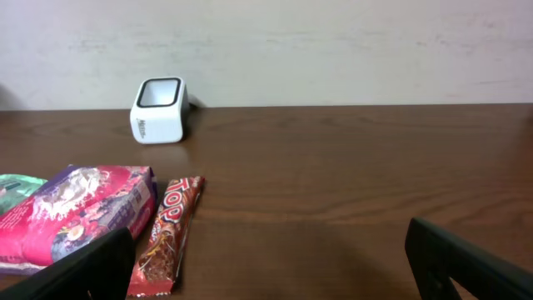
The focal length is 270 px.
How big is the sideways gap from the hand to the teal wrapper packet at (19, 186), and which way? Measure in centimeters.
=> left: 30.4 centimetres
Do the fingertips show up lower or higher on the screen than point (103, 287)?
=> higher
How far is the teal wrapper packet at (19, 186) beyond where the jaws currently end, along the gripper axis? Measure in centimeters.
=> about 20.8 centimetres
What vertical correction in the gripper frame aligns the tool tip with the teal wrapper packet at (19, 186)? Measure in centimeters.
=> down: 10.8 centimetres
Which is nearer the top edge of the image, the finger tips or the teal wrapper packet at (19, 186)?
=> the teal wrapper packet at (19, 186)
